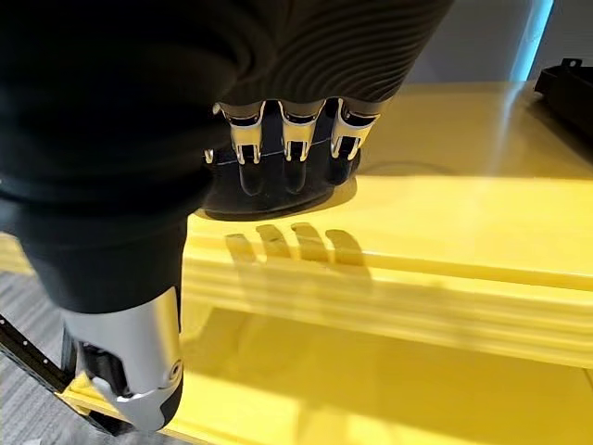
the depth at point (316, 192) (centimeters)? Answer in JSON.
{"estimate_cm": 19.3}
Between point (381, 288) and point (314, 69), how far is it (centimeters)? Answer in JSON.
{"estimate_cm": 10.1}
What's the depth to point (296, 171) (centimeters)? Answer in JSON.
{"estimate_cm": 17.1}
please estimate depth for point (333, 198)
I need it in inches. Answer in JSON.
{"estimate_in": 7.9}
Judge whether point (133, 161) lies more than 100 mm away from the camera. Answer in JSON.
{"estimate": false}
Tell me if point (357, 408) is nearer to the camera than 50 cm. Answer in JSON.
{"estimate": true}
